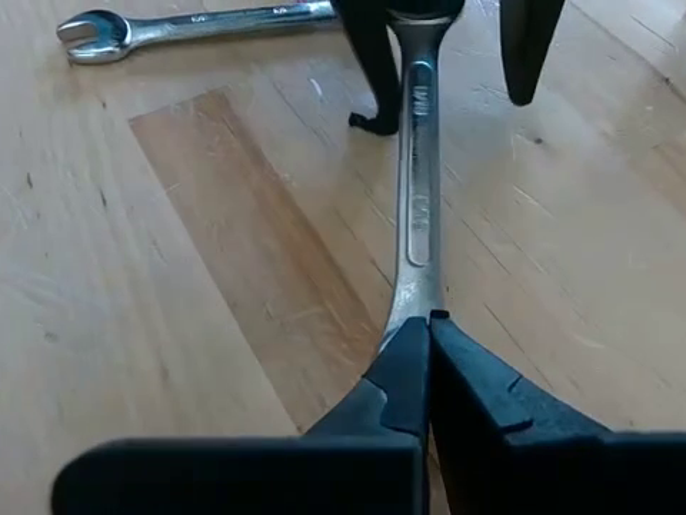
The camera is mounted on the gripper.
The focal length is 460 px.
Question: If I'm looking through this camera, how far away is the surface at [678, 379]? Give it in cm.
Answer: ~10.4 cm

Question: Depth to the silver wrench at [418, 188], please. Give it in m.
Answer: ~0.121 m

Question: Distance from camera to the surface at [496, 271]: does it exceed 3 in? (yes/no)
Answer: yes

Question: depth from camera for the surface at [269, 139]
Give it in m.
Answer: ~0.131 m

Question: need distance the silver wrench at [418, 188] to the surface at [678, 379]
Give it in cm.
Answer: ~7.9 cm

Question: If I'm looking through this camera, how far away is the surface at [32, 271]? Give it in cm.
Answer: ~11.2 cm

